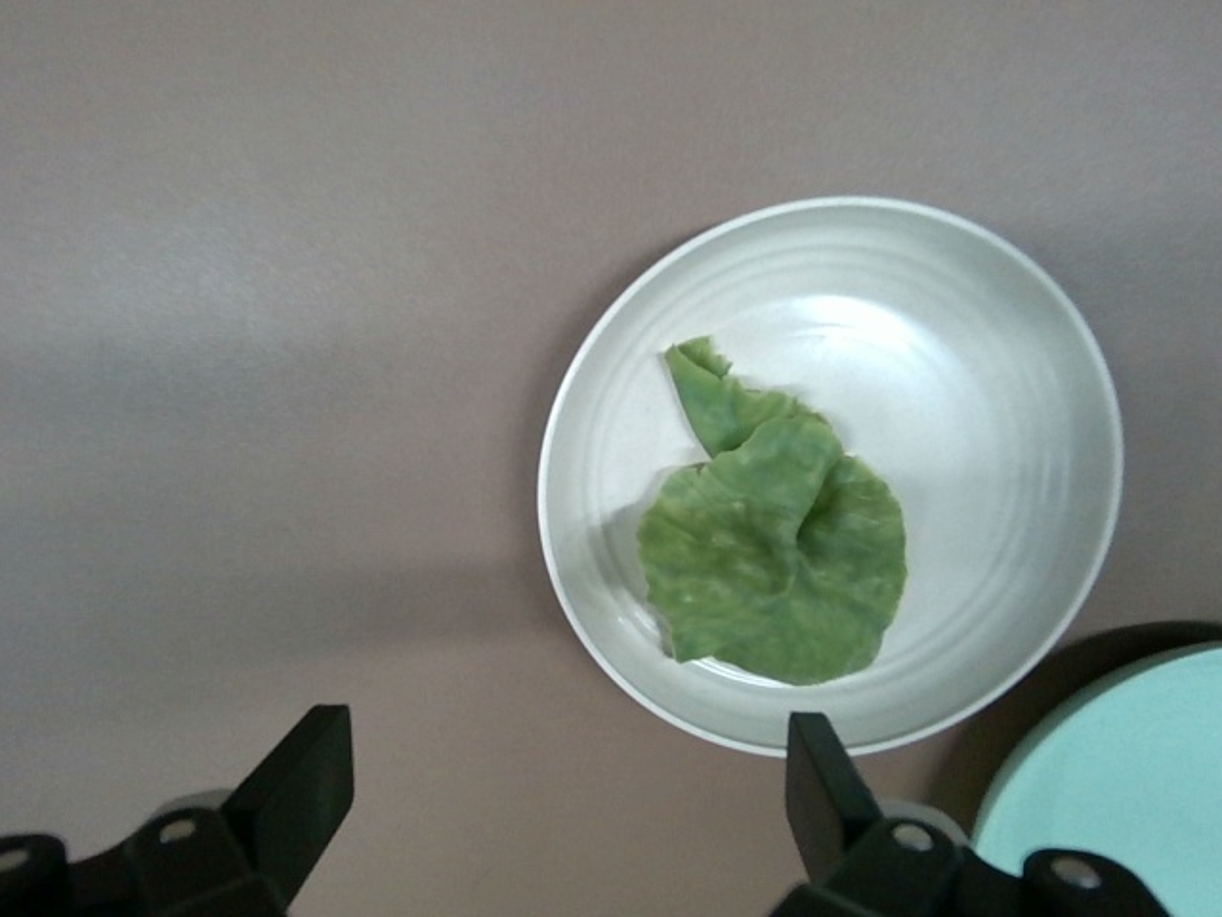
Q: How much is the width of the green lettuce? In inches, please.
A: 3.6
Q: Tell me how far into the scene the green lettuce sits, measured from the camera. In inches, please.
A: 10.1
